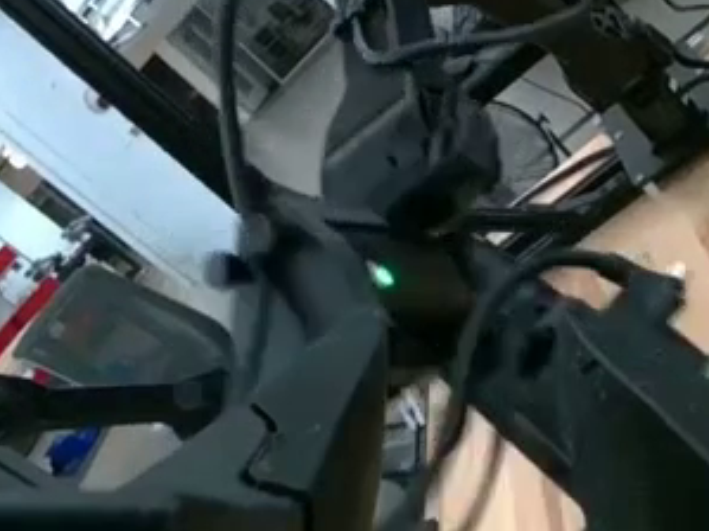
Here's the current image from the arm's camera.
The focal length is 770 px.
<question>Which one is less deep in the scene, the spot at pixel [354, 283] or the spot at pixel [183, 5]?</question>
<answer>the spot at pixel [354, 283]</answer>
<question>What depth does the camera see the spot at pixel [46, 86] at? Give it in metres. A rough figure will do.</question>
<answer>4.2m</answer>
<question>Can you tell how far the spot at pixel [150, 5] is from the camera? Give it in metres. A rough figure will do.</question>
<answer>4.9m</answer>
